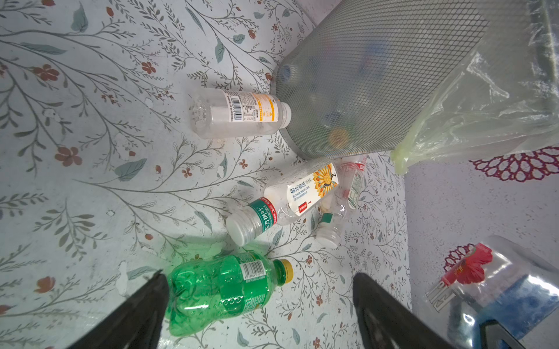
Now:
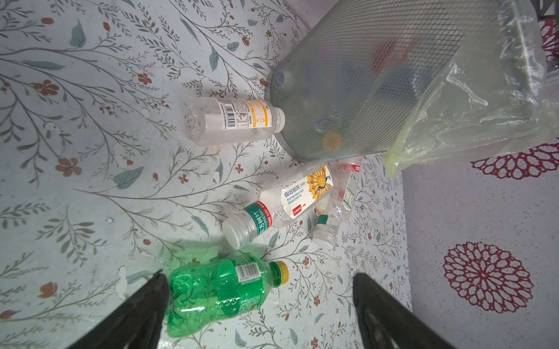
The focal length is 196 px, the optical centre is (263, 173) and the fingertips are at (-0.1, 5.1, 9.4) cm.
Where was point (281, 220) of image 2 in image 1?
[286, 217]
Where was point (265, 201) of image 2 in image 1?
[270, 198]
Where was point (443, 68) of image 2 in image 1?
[463, 58]
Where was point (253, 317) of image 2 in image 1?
[256, 316]
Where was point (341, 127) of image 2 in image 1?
[349, 123]
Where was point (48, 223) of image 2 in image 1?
[46, 214]
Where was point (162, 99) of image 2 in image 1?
[166, 89]
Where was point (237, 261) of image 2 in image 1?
[242, 259]
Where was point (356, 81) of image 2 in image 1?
[364, 76]
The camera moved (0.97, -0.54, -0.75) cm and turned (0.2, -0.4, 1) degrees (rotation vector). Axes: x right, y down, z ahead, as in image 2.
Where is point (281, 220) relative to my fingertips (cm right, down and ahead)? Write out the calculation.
Same point in image 1: (286, 217)
Lens distortion: small
Without the rotation = (286, 217) rotated by (-0.2, 0.4, -1) degrees = (288, 217)
Parallax in x = 288 − 281 = 7 px, too small to triangulate
Depth ≈ 27.8 cm
Right of the camera ≈ 2.6 cm
Down from the camera ≈ 6.2 cm
Offset = (right, down, depth) − fingertips = (2.6, 6.2, 27.8) − (-0.1, 5.1, 9.4) = (2.7, 1.1, 18.4) cm
Is that point where the fingertips would close? no
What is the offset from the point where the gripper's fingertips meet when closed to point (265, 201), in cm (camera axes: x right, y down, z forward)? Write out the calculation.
Same point in image 1: (270, 198)
Lens distortion: small
Without the rotation = (270, 198) rotated by (-0.2, 0.4, -1) degrees = (272, 199)
Parallax in x = 272 − 265 = 7 px, too small to triangulate
Depth ≈ 28.0 cm
Right of the camera = (x − centre x) × depth / focal length = (265 − 263) × 28.0 / 196 = 0.3 cm
Down from the camera = (y − centre y) × depth / focal length = (201 − 173) × 28.0 / 196 = 4.0 cm
Offset = (right, down, depth) − fingertips = (0.3, 4.0, 28.0) − (-0.1, 5.1, 9.4) = (0.4, -1.1, 18.6) cm
Is that point where the fingertips would close? no
